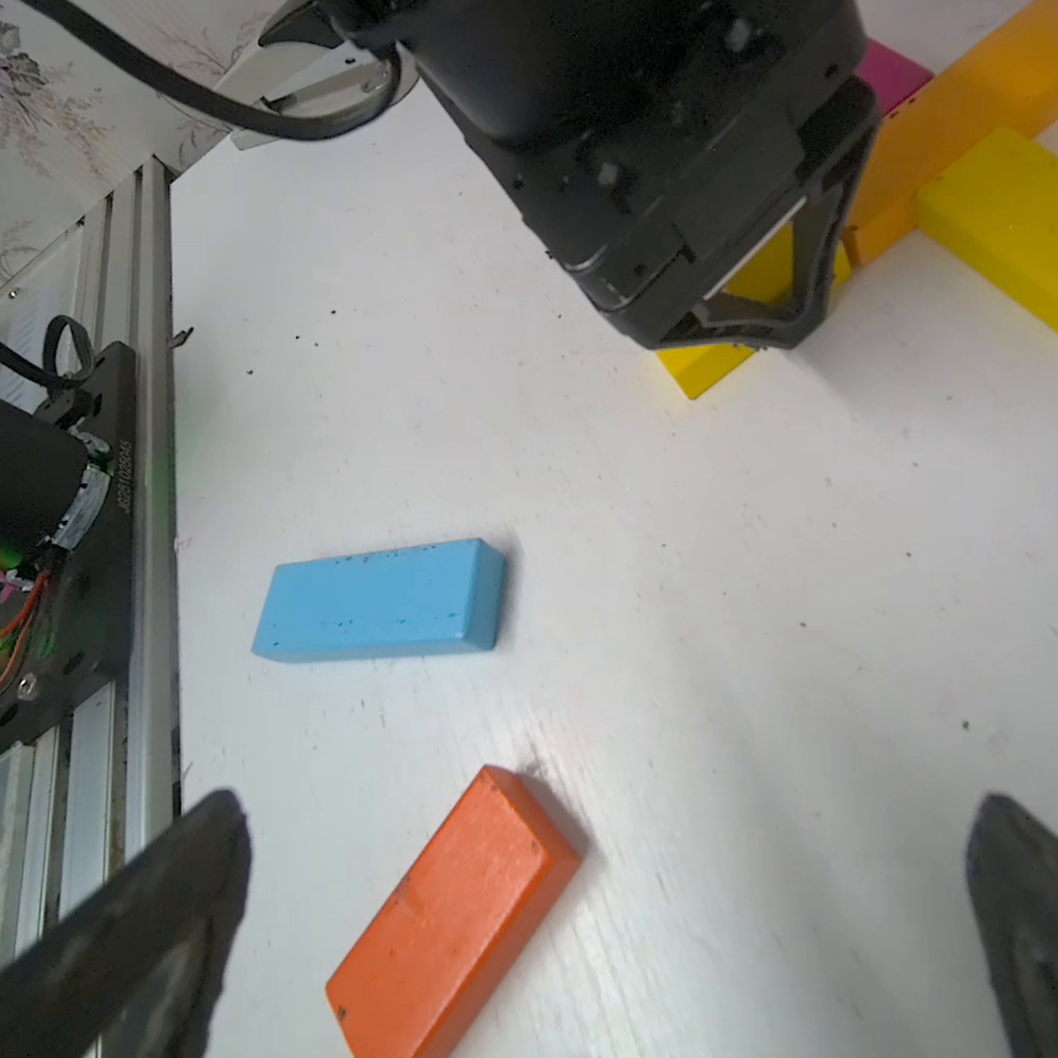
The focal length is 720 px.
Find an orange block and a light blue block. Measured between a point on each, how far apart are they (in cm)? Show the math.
Orange block: pixel (417, 977), depth: about 16.4 cm
Light blue block: pixel (417, 598), depth: about 21.4 cm
Difference across the image: about 7.0 cm
Depth difference = 21.4 - 16.4 = 5.0 cm
Distance = sqrt(difference across the image^2 + depth difference^2) = sqrt(7.0^2 + 5.0^2) = 8.6 cm
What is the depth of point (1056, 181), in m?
0.185
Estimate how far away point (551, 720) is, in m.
0.192
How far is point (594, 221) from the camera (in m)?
0.133
